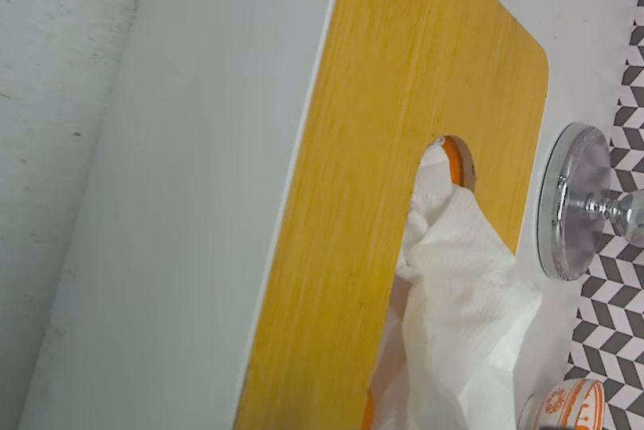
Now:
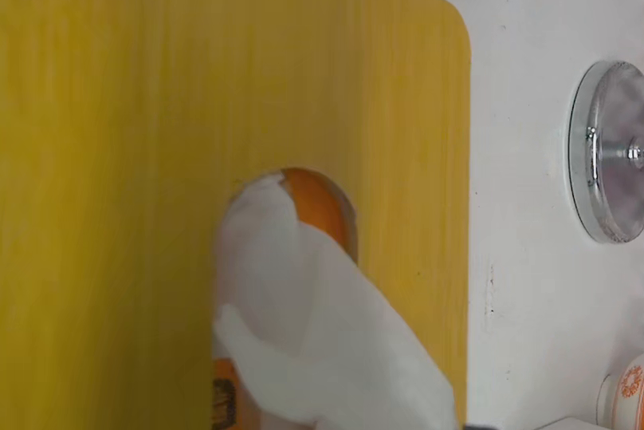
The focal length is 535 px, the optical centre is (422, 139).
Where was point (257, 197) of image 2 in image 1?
[433, 152]
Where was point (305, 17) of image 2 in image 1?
[481, 39]
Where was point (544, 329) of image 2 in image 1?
hidden
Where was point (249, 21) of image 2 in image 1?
[459, 32]
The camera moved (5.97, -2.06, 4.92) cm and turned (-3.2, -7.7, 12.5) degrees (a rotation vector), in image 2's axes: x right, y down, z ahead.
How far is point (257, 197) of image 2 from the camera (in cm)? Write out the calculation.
Match in image 1: (433, 152)
Lens distortion: small
With the camera's turn undone = (433, 152) rotated by (3.2, 7.7, -12.5) degrees = (504, 112)
Parallax in x = 504 - 257 = 247 px
Pixels from centre = 504 - 422 = 82 px
Depth = (focal length · move right - pixels from centre · move ahead) / parallax = (535 · 5.97 - 82 · 4.92) / 247 = (3193.95 - 403.44) / 247 = 2790.51 / 247 = 11.3 cm
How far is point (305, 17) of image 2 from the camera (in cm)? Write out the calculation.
Match in image 1: (481, 39)
Lens distortion: small, but non-square pixels can throw off triangulation
Depth by eye ≈ 11.8 cm
